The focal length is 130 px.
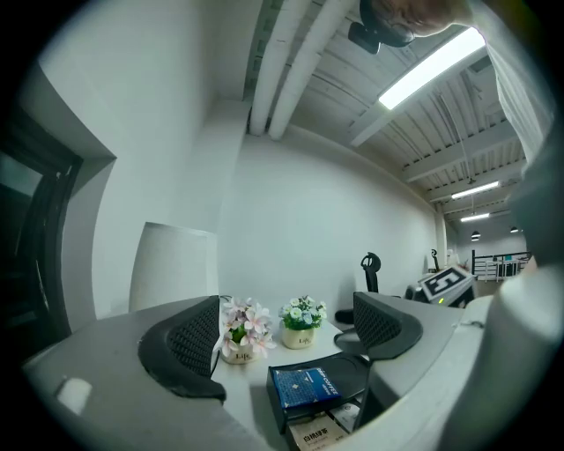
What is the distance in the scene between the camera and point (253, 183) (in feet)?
4.098

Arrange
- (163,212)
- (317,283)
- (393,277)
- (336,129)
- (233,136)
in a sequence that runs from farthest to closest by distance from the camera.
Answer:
(393,277) > (336,129) > (317,283) > (233,136) > (163,212)

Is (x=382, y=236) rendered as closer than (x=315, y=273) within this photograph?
No

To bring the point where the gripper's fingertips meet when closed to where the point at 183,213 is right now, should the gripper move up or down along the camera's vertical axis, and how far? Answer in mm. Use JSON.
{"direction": "up", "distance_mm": 143}

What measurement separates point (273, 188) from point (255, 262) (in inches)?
29.14

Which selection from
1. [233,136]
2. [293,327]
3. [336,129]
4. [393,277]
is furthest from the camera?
[393,277]

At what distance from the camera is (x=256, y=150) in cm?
130.4

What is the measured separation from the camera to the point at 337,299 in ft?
4.442

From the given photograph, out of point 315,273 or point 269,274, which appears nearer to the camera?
point 269,274

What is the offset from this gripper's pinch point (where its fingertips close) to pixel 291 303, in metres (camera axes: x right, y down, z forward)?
(0.017, 0.225, 0.327)

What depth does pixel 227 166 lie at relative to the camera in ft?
3.185

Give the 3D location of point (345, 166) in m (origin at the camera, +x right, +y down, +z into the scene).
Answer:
(0.844, -0.837, 1.661)

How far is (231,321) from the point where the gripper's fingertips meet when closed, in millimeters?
292

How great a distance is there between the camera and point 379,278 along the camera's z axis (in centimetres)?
161.8

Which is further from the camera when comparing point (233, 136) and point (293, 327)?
point (233, 136)

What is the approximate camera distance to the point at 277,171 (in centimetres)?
134.0

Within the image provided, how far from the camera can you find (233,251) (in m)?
1.109

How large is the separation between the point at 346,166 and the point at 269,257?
1597 millimetres

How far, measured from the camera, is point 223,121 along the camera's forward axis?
998 millimetres

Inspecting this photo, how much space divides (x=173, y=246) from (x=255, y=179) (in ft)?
4.094

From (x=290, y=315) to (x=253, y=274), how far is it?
0.817 metres

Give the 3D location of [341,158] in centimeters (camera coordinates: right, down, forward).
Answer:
(80.4, -95.8, 166.3)

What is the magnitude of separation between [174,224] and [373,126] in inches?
89.03

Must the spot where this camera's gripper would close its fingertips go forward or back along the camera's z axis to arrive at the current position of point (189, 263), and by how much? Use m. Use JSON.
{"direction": "forward", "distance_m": 0.025}

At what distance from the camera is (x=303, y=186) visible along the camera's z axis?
1410 millimetres

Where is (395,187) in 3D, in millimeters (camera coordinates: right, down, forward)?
(2124, -747, 2054)

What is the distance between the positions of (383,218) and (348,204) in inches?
30.79
